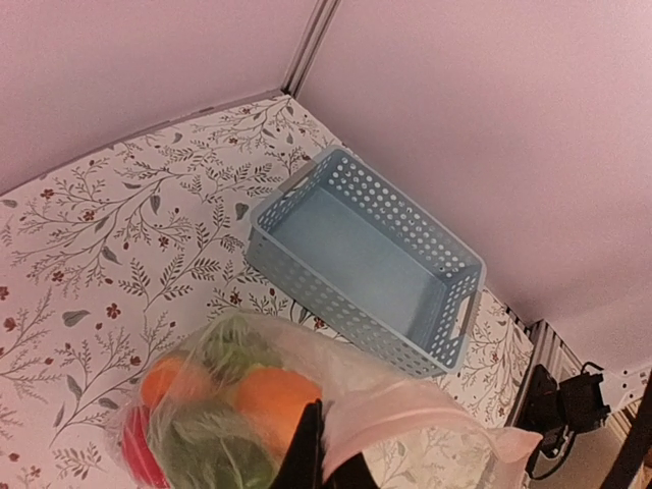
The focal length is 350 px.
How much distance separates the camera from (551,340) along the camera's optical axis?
58.5 centimetres

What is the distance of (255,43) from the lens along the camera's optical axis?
53.6 cm

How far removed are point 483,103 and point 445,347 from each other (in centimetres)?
39.1

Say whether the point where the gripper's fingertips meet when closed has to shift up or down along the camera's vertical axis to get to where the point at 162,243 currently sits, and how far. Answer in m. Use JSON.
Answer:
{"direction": "up", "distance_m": 0.047}

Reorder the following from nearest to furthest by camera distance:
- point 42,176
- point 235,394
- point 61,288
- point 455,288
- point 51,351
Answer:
point 235,394 < point 51,351 < point 61,288 < point 42,176 < point 455,288

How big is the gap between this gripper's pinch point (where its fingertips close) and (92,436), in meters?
0.30

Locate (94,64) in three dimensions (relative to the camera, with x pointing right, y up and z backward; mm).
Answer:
(-285, 219, -332)

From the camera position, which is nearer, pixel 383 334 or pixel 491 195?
pixel 383 334

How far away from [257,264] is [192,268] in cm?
7.9

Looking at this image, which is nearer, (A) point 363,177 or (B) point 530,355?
(A) point 363,177

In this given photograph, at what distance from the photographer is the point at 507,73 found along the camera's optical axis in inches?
17.90

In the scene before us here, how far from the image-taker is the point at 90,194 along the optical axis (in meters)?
0.38

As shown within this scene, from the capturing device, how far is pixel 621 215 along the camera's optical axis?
42.8cm

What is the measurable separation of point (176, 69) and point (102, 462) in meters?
0.52

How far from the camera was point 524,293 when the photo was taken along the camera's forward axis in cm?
61.4

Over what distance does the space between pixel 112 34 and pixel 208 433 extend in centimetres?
43.9

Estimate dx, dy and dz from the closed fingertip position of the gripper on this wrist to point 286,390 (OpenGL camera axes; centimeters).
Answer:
(-2.6, -5.7, -14.1)

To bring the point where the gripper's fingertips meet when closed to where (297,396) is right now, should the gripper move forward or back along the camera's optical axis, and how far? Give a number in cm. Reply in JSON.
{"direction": "forward", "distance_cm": 13.7}

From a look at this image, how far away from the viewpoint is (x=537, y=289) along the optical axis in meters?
0.59

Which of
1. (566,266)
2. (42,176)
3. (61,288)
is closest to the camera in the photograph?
(61,288)

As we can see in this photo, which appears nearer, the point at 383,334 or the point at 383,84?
the point at 383,334

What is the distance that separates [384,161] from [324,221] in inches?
9.61

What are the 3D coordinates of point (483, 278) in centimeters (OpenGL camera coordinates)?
(23.2, -5.5, -46.4)

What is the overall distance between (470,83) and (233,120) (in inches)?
16.03

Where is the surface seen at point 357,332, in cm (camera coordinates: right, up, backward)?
(4.0, -10.8, -39.5)

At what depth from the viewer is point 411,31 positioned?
20.23 inches

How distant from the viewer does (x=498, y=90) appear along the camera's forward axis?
47.8 centimetres
